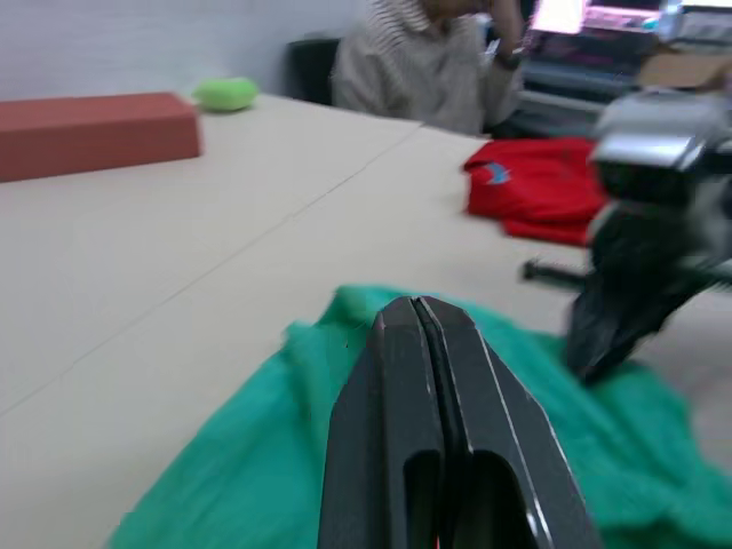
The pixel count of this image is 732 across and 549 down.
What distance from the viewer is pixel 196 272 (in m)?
0.350

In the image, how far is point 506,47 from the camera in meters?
0.915

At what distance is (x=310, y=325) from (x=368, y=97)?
30.35 inches

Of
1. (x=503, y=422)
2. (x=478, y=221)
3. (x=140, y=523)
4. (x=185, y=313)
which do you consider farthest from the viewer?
(x=478, y=221)

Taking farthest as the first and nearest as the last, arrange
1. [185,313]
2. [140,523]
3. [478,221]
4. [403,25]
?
[403,25] → [478,221] → [185,313] → [140,523]

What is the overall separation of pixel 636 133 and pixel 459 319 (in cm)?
17.2

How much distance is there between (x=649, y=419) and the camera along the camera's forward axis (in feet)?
0.752

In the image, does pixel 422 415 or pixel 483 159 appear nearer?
pixel 422 415

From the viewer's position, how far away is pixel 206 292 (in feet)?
1.086

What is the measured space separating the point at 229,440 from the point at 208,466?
13 millimetres

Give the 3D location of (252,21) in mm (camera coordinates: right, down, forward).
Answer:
(-199, -445, 789)

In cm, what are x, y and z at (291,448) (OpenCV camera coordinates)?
(-3.3, 8.0, 20.2)

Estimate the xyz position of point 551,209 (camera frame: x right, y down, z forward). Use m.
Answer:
(0.182, -0.061, 0.434)

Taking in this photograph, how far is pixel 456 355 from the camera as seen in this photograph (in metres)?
0.070

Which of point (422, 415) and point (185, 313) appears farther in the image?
point (185, 313)

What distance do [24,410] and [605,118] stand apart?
0.327m

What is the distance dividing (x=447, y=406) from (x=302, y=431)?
0.163 m

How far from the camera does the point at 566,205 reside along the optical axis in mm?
438

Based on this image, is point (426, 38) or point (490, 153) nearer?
point (490, 153)

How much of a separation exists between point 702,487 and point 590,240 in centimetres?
13.0

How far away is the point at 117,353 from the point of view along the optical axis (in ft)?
0.889

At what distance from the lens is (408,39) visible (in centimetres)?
91.0

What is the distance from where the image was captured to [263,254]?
37.9 cm
